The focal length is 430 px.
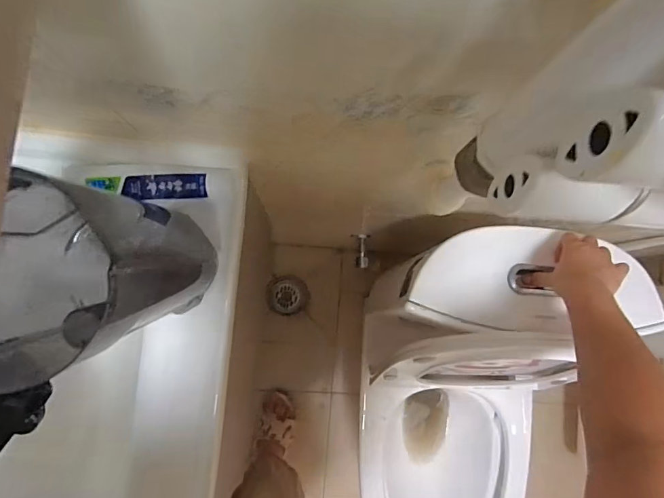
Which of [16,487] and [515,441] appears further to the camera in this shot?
[515,441]

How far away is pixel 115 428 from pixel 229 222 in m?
0.324

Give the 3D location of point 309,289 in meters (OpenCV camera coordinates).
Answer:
(-0.064, 0.121, 1.303)

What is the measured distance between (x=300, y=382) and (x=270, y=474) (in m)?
0.352

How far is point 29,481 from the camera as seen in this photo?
1.680ft

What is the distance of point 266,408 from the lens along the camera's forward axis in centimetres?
121.9

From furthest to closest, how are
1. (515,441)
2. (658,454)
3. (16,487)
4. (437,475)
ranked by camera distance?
(437,475), (515,441), (16,487), (658,454)

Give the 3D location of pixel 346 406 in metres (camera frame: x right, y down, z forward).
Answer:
(0.046, 0.465, 1.281)

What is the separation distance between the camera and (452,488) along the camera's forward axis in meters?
1.033

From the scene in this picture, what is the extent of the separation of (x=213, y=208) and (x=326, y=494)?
3.556ft

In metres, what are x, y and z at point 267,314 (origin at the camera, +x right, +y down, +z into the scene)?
(-0.186, 0.192, 1.288)

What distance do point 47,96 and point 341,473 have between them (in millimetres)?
1180

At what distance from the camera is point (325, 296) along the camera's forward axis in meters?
1.305

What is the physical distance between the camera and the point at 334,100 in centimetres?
33.6

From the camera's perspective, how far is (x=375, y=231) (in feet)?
3.465

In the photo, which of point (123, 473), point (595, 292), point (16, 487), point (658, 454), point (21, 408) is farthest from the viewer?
point (123, 473)

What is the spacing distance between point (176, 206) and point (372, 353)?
22.18 inches

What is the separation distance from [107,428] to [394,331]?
49.7 centimetres

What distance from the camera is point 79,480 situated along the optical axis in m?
0.549

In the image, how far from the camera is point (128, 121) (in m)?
0.434

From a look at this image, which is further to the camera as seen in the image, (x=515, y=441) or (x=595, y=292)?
(x=515, y=441)

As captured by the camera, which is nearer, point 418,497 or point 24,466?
point 24,466

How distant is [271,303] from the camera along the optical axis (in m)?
1.288
